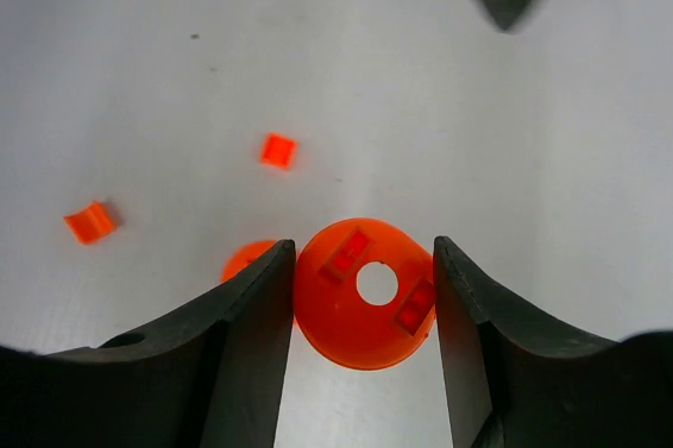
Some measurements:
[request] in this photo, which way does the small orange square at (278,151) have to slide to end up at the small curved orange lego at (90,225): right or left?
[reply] left
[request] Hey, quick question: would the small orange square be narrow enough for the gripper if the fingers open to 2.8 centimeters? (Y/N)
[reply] Y
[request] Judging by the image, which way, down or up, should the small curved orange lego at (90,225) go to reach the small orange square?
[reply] up
